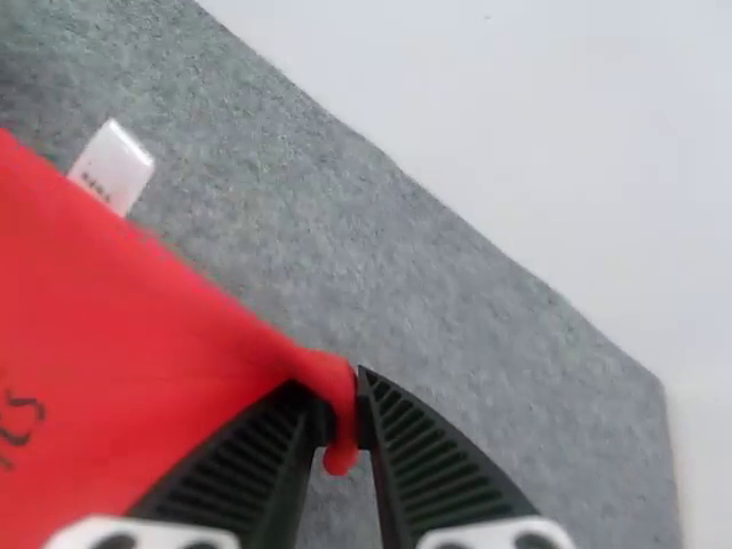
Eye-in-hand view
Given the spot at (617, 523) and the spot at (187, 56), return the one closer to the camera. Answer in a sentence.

From the camera's viewpoint, the closer of the spot at (617, 523) and the spot at (187, 56) is the spot at (187, 56).

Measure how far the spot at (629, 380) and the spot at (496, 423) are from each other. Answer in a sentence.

A string stretched from the spot at (629, 380) to the spot at (496, 423) would measure 8.5 in.

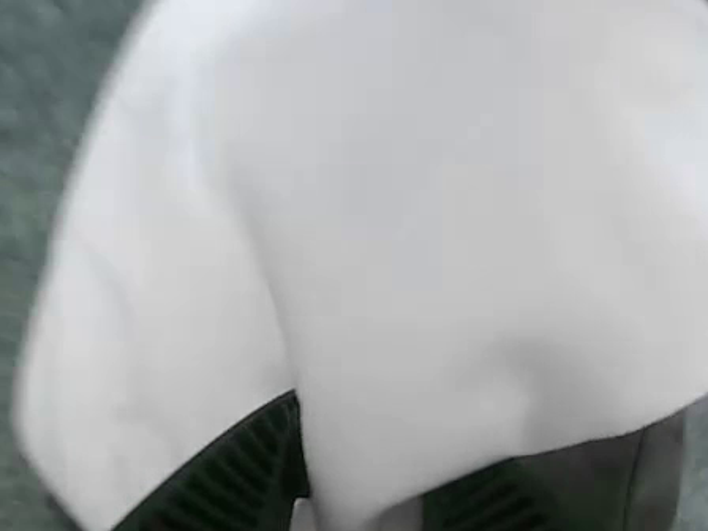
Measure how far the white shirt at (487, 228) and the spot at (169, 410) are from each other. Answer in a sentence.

A string stretched from the white shirt at (487, 228) to the spot at (169, 410) would measure 3.5 in.

